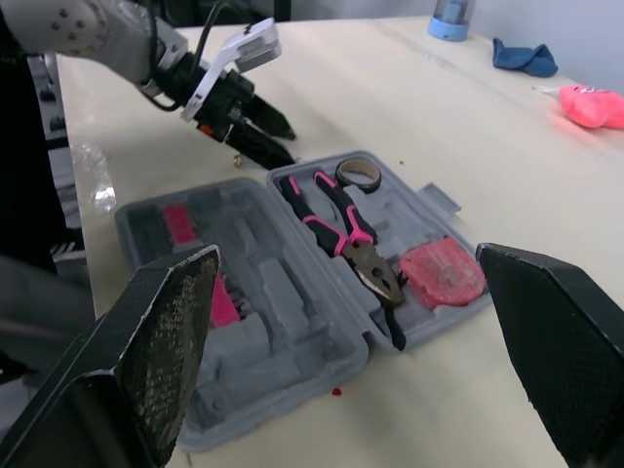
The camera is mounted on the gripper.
the surface at (223, 170) vs the surface at (382, 226) farther = the surface at (223, 170)
the surface at (87, 213) depth estimate = 32.7 cm
estimated 3D distance, the surface at (382, 226) to the surface at (148, 78) = 24.4 cm
the surface at (148, 78) distance from lens = 34.0 cm
depth at the surface at (106, 53) = 31.3 cm
measured depth of the surface at (326, 269) = 27.9 cm
the surface at (438, 169) depth estimate = 41.4 cm
